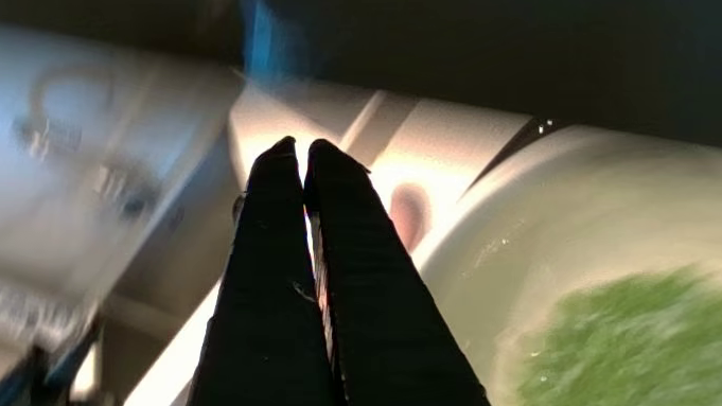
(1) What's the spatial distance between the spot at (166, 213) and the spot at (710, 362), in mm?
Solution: 1110 mm
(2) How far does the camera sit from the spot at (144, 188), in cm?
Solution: 129.7 cm
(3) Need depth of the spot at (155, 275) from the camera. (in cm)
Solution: 135.3 cm
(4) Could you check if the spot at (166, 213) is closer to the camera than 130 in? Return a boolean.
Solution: true
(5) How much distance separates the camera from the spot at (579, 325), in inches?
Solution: 15.7 in
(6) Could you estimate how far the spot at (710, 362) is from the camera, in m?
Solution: 0.346 m
